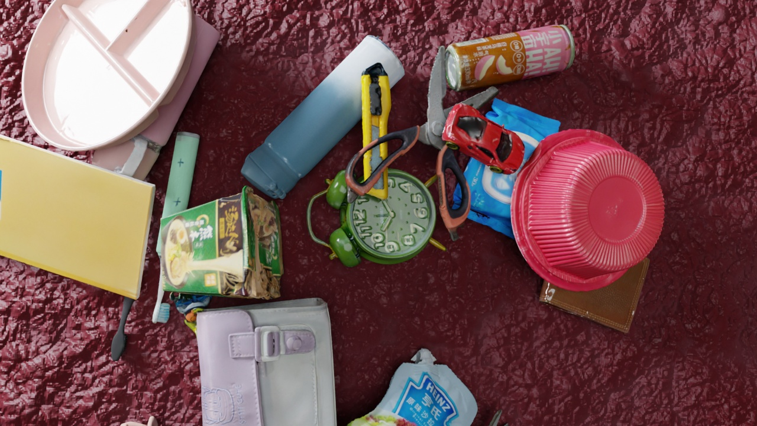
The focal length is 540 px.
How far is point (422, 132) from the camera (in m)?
0.597
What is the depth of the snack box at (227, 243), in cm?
59.4
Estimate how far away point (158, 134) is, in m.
0.573
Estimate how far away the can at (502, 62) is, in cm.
65.9
